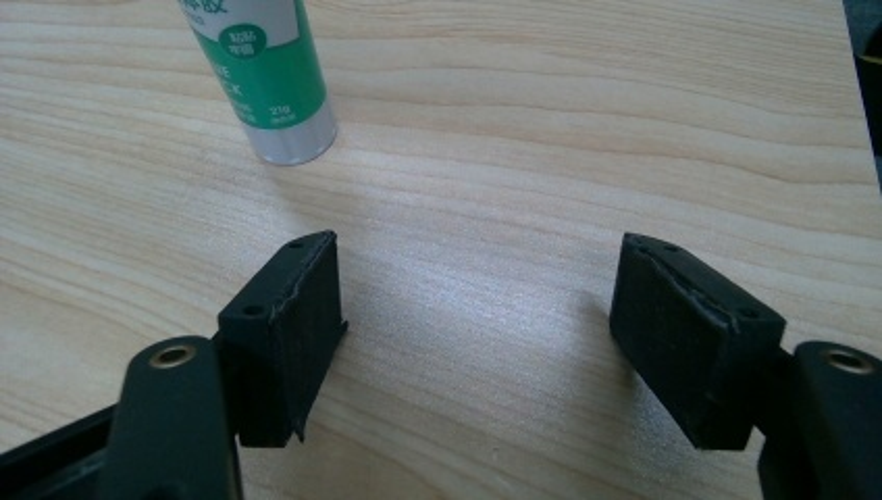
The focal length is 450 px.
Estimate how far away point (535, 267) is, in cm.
11.3
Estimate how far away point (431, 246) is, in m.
0.116
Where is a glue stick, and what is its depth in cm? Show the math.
Location: (269, 78)
Endpoints: (223, 91), (312, 45)
Size in pixels = sqrt((312 - 223)^2 + (91 - 45)^2) = 100 px
Real size: about 2.4 cm
Distance from the camera = focal length * real size / size in pixels = 450 * 2.4 / 100 = 10.8 cm
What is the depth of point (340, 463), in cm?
9.2
